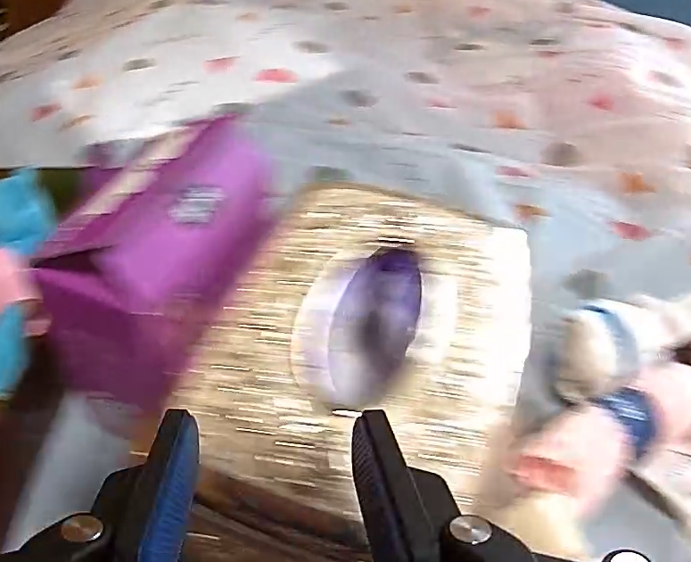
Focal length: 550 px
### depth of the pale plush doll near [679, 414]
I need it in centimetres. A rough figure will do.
I'd say 25 centimetres.

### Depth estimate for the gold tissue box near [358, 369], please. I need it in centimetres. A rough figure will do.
Looks like 18 centimetres.

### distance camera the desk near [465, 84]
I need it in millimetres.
616 millimetres.

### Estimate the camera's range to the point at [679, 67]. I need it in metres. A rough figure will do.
The point at [679, 67] sits about 0.56 metres away.

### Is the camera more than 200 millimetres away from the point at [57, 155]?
yes

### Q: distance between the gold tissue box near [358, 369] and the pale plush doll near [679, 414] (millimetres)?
Straight line: 192 millimetres.

